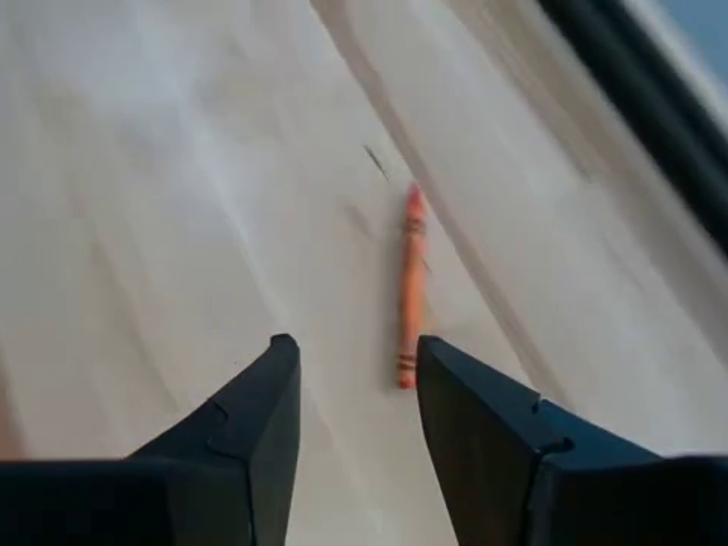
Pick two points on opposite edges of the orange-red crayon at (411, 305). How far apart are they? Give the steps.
Real span ≈ 9.1 cm
Edge pixels: (408, 387), (417, 187)
Apparent span = √((417 - 408)² + (387 - 187)²) = 200 px
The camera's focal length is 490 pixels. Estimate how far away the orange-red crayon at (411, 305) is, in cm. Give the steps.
Distance from the camera = focal length · real span / apparent span = 490 · 9.1 / 200 = 22.3 cm
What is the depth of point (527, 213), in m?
0.222
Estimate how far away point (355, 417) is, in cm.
21.6
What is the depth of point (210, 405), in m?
0.072
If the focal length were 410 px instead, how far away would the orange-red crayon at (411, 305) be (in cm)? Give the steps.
Distance from the camera = focal length · real span / apparent span = 410 · 9.1 / 200 = 18.7 cm
